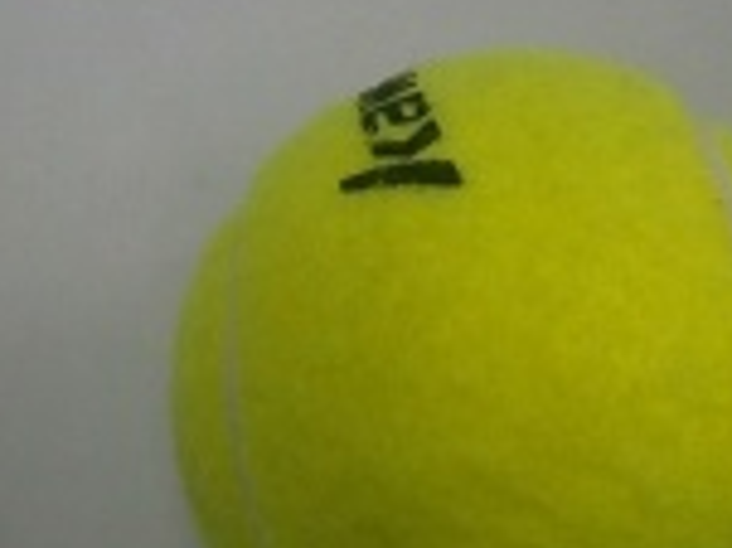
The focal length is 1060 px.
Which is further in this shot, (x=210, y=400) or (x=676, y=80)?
(x=676, y=80)

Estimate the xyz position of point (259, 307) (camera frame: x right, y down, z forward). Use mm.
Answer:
(-9, 3, 89)

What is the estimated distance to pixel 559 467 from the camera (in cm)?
7.8

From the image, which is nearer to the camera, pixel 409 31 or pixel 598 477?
pixel 598 477

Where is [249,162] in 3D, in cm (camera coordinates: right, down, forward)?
(-1.7, -1.6, 15.3)

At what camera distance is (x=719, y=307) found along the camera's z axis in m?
0.081

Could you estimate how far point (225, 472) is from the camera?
9.2cm

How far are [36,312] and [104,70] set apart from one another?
0.123 feet

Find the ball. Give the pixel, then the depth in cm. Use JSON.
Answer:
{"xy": [516, 380], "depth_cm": 7.8}

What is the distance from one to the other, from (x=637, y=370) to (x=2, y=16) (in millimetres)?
120

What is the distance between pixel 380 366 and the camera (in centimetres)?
8.1

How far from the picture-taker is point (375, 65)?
6.19 inches

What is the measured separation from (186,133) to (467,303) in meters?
0.084

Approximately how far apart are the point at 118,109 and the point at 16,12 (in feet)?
0.074

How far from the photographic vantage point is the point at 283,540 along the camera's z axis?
0.086m

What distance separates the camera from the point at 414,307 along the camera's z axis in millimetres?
81

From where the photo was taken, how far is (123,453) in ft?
0.464
